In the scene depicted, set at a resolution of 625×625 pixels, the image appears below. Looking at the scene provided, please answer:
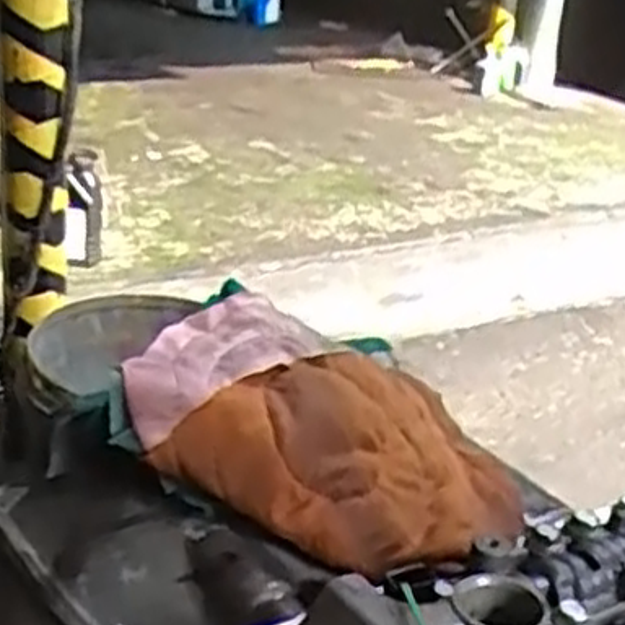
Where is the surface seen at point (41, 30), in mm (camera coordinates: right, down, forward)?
(-328, -341, 1333)

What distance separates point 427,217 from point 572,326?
0.671 m

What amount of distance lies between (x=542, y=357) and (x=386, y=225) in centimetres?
77.1

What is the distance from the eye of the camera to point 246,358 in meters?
0.447

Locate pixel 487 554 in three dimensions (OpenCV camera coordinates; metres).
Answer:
(0.062, 0.086, 0.385)

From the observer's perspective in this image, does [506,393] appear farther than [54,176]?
Yes

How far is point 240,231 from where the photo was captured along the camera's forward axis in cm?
274.1

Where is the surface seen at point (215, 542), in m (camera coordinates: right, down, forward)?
(-0.038, 0.091, 0.428)

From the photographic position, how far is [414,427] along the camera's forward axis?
0.475m

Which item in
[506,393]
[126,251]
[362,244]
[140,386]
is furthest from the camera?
[362,244]

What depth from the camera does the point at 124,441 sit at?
1.342 feet

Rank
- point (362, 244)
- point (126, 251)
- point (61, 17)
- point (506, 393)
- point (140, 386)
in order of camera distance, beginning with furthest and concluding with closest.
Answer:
point (362, 244)
point (126, 251)
point (506, 393)
point (61, 17)
point (140, 386)

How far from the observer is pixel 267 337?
0.472 metres

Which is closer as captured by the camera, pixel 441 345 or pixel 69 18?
pixel 69 18

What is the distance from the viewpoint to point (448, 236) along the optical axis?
2.870 m

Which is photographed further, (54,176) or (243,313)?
(54,176)

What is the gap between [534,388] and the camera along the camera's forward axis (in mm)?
2071

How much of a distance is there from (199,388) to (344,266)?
226.1 centimetres

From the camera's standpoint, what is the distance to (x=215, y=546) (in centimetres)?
42.8

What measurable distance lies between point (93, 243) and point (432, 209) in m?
0.946

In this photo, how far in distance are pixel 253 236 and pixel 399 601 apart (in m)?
2.387

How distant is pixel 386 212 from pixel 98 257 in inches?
31.06

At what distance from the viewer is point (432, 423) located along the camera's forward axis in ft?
1.619
